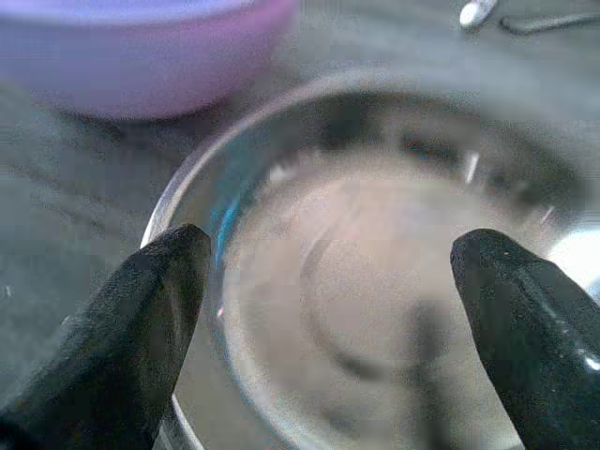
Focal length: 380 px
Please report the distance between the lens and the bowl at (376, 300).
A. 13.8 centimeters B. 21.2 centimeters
A
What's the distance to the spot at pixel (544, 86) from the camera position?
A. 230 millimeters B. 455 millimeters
A
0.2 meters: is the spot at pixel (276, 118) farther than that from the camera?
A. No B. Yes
A
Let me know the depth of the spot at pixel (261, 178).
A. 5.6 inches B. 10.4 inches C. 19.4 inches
A
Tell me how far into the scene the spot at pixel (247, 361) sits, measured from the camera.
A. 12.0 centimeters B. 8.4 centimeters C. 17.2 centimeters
A
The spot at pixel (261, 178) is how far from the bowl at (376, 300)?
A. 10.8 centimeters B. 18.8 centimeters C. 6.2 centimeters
C
